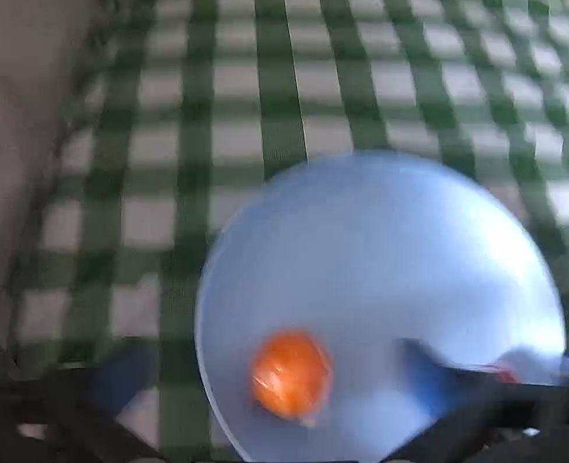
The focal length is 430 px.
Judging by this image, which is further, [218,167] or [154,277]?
[218,167]

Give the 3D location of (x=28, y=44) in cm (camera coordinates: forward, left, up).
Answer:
(21.3, 15.6, 11.6)

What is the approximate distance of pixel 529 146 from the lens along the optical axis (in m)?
0.296

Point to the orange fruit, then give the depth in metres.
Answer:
(291,380), 0.182 metres

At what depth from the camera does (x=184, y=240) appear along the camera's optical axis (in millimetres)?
242

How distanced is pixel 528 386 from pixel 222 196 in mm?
205

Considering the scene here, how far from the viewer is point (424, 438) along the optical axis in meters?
0.069

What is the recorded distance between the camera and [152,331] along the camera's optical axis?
8.47 inches

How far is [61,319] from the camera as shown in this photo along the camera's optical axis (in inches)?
8.33

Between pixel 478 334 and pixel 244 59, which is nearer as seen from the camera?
pixel 478 334

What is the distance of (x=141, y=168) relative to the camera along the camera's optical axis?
0.266m

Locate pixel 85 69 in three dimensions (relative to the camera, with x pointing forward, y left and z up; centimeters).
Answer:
(30.3, 15.9, 13.1)

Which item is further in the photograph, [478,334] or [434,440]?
[478,334]

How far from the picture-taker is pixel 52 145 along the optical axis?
0.257 meters

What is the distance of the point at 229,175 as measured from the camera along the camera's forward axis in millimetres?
266

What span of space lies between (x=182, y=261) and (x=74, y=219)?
0.078 m

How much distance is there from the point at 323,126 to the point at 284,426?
0.196m

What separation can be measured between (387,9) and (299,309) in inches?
11.82
